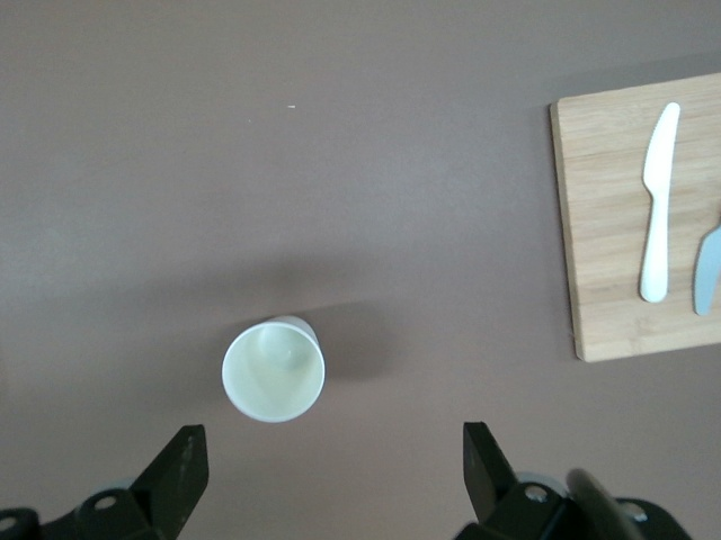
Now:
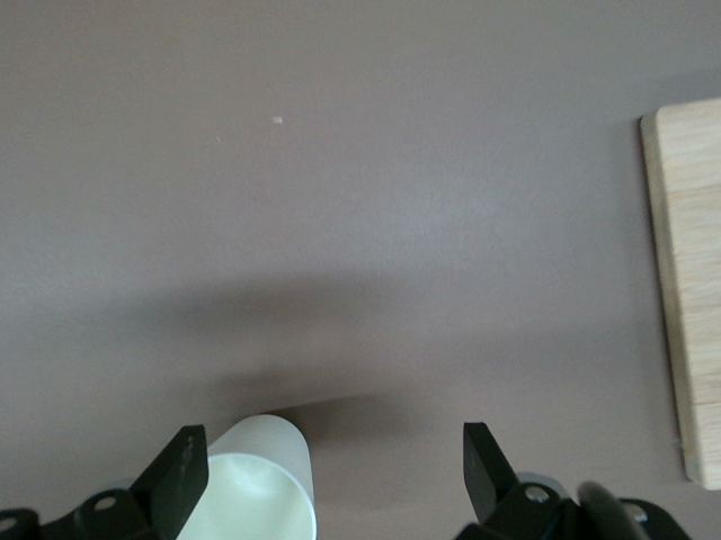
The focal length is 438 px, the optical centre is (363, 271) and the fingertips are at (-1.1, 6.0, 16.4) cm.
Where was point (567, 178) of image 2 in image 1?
[498, 147]
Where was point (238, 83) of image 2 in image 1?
[262, 79]
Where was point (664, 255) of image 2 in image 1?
[563, 202]
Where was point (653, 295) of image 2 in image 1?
[557, 232]
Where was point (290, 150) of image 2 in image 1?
[300, 128]
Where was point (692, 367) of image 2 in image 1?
[578, 279]
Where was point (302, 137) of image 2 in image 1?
[309, 119]
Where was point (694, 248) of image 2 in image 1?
[582, 197]
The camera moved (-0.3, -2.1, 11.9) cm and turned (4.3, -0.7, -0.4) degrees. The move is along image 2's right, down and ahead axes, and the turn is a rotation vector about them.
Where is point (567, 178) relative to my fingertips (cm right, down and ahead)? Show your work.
Match in image 1: (498, 147)
Lens distortion: small
With the camera's turn undone = (498, 147) rotated by (-4.3, 0.7, 0.4) degrees = (502, 182)
Disparity in x = 502 - 567 = -65 px
Pixels from centre = 502 - 363 = 139 px
Depth = (focal length × move right - pixels from centre × move ahead) / disparity = (438 × (-0.3) - 139 × 11.9) / (-65) = (-131.4 - 1654.1) / (-65) = -1785.5 / (-65) = 27.5 cm
Right of the camera ≈ 12.9 cm
Down from the camera ≈ -5.9 cm
From the fingertips = (right, down, depth) - fingertips = (12.9, -5.9, 27.5) - (-1.1, 6.0, 16.4) = (14.0, -11.9, 11.1) cm
Between the fingers? no
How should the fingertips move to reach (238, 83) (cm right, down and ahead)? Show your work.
Match in image 1: (262, 79)
Lens distortion: small
With the camera's turn undone = (262, 79) rotated by (-4.3, 0.7, 0.4) degrees = (272, 117)
Disparity in x = 272 - 238 = 34 px
Pixels from centre = 272 - 363 = -91 px
Depth = (focal length × move right - pixels from centre × move ahead) / disparity = (438 × (-0.3) - (-91) × 11.9) / 34 = (-131.4 - (-1082.9)) / 34 = 951.5 / 34 = 28.0 cm
Right of the camera = (x - centre x) × depth / focal length = (238 - 363) × 28.0 / 438 = -8.0 cm
Down from the camera = (y - centre y) × depth / focal length = (83 - 271) × 28.0 / 438 = -12.0 cm
From the fingertips = (right, down, depth) - fingertips = (-8.0, -12.0, 28.0) - (-1.1, 6.0, 16.4) = (-6.9, -18.0, 11.6) cm
Between the fingers? no
